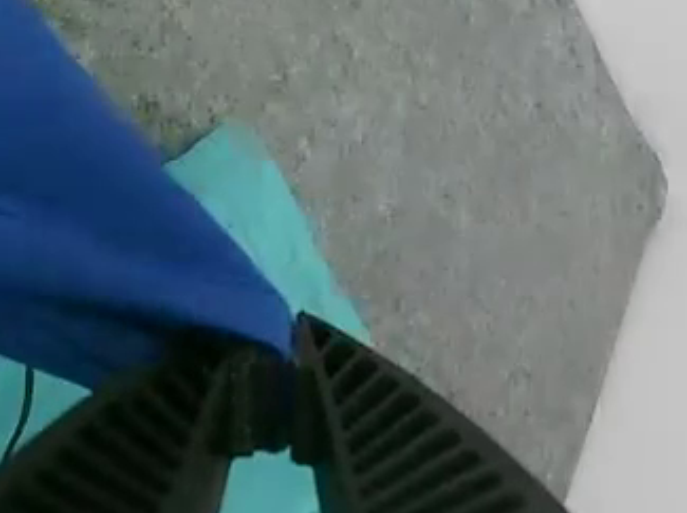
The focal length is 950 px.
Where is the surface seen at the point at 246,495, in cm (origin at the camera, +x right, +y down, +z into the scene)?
(-3.3, 8.1, 33.6)

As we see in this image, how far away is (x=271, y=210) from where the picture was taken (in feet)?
1.09

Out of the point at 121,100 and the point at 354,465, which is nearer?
the point at 354,465

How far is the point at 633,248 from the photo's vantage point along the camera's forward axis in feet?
2.07

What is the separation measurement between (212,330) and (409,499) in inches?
1.72

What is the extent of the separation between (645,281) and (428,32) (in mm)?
268

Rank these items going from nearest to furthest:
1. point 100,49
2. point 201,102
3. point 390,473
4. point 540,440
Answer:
point 390,473, point 100,49, point 201,102, point 540,440

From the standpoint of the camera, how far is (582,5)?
56.5 cm

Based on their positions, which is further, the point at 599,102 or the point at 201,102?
the point at 599,102

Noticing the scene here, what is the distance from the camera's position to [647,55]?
580mm

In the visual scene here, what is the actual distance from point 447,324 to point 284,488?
5.93 inches

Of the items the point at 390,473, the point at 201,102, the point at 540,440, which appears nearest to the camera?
the point at 390,473

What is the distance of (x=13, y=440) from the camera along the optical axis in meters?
0.28

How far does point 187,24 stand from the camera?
0.34 meters

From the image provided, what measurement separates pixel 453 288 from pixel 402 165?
0.240ft

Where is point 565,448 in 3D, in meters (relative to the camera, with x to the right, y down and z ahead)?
(0.130, 0.112, 0.571)

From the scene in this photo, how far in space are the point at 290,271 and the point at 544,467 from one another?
0.894 ft

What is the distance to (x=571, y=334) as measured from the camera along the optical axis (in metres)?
0.57

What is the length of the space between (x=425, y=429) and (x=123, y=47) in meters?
0.24

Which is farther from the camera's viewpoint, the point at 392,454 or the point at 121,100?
the point at 121,100

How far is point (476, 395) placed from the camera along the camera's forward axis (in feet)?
1.62

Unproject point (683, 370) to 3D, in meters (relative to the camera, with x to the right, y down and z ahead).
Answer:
(0.204, 0.068, 0.581)

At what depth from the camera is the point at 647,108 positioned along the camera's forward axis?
0.62 m
